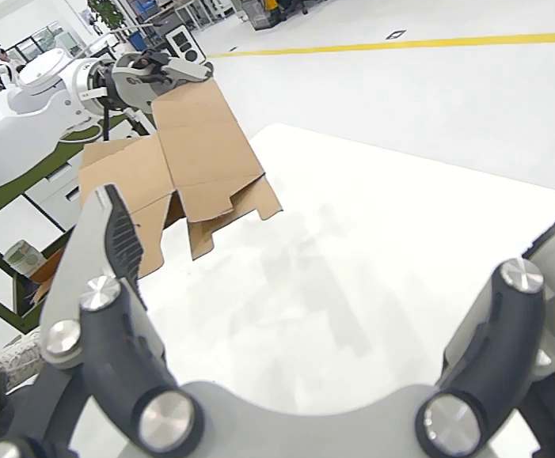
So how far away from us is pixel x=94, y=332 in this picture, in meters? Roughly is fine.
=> approximately 0.08 m
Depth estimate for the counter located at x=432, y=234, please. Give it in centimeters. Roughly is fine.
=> approximately 43 cm
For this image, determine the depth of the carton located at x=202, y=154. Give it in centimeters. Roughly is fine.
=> approximately 37 cm
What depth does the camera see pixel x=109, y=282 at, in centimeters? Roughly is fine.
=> approximately 9 cm
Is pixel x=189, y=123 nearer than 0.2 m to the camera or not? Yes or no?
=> no
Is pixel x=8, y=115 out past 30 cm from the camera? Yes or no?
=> yes
